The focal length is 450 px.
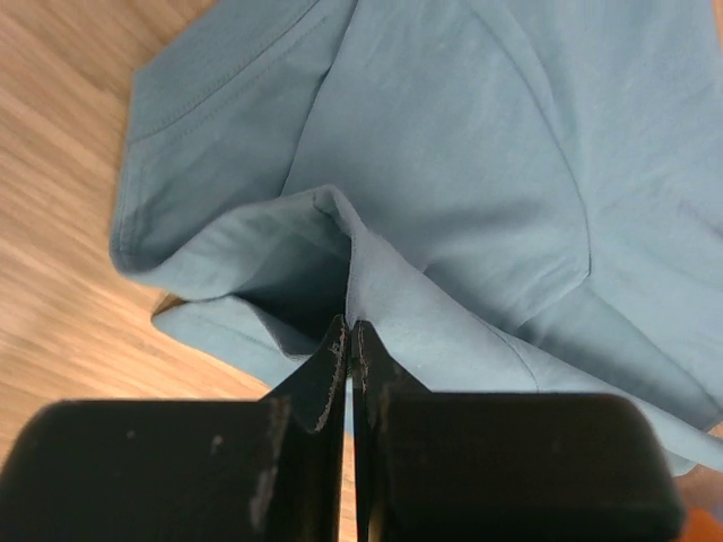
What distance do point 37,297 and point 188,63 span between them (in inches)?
4.84

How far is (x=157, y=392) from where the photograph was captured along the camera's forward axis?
0.244m

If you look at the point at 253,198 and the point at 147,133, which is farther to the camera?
the point at 253,198

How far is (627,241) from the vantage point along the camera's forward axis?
0.294m

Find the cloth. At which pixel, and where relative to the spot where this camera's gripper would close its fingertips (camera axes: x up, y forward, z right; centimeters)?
(452,203), offset (5.4, 8.2, 5.0)

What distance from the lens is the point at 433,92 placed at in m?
0.197

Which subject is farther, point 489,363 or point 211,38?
point 489,363

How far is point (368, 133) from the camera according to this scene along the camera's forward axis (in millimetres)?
199

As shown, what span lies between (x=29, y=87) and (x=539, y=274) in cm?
26.7

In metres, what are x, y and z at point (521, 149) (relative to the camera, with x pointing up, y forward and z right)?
(0.064, 0.227, 0.082)

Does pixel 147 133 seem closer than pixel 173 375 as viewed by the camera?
Yes

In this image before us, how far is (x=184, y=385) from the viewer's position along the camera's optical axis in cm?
24.8

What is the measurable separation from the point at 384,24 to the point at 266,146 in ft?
0.228

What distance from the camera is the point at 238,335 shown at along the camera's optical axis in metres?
0.233

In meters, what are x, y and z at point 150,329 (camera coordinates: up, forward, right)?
(-0.028, 0.222, -0.106)

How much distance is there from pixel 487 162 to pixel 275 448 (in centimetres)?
21.7

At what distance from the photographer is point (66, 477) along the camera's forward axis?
0.030 m

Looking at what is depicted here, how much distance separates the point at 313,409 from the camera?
76mm
